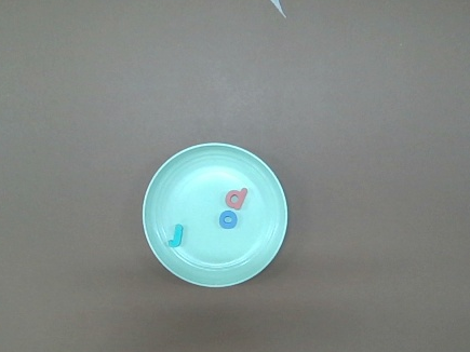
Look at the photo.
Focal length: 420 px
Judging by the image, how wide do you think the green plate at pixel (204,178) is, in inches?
Around 7.7 in across.

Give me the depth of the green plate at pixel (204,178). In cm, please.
About 58.4 cm from the camera.

